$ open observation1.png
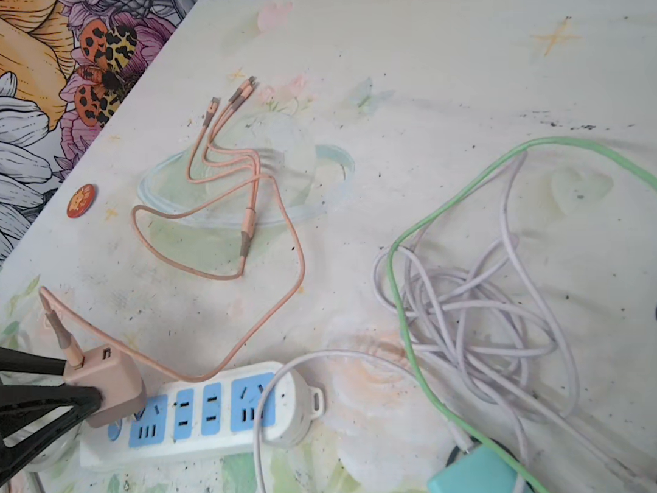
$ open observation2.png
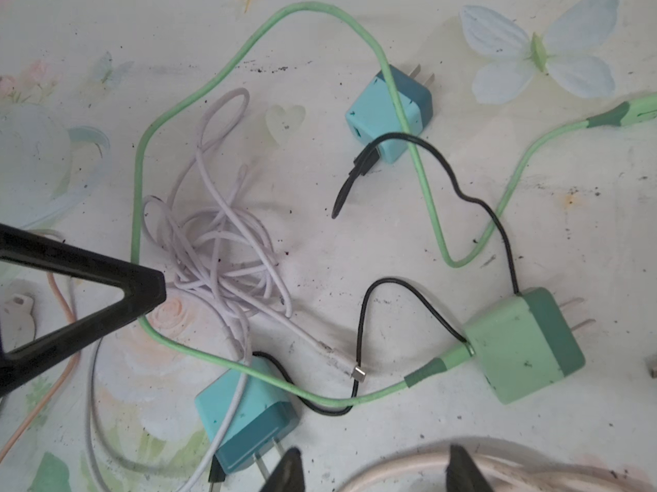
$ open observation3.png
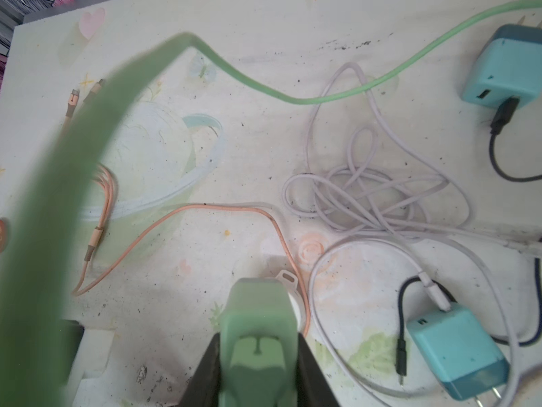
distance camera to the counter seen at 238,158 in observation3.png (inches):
9.7
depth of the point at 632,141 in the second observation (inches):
7.6
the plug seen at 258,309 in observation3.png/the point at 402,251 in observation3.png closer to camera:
plug seen at 258,309 in observation3.png
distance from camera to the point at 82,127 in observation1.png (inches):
24.6
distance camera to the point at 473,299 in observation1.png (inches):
10.9
